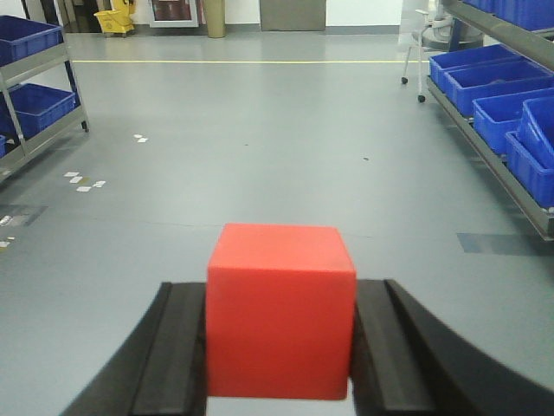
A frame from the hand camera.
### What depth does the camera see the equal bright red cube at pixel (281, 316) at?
10.3 centimetres

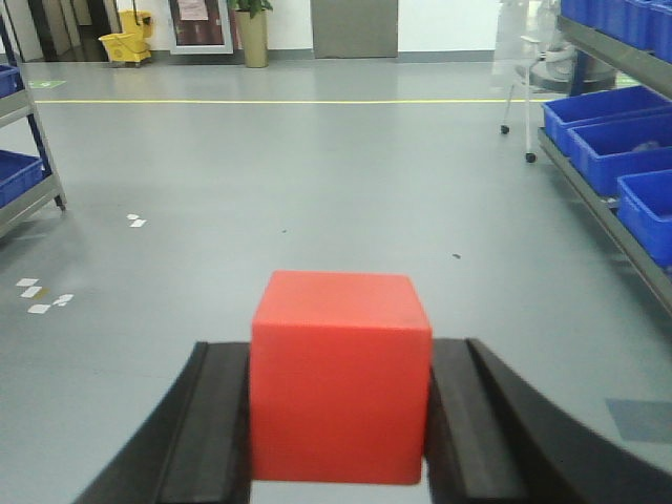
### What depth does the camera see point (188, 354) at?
157.8 centimetres

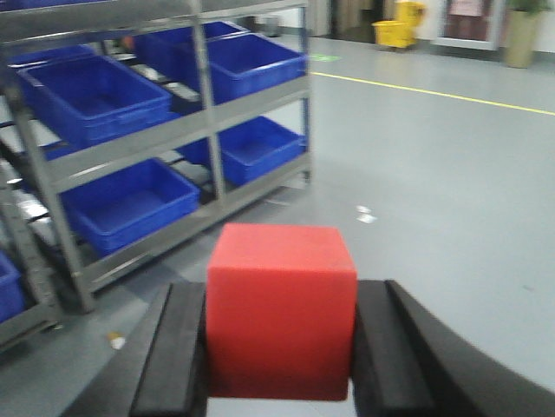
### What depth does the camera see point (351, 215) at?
208.5 centimetres

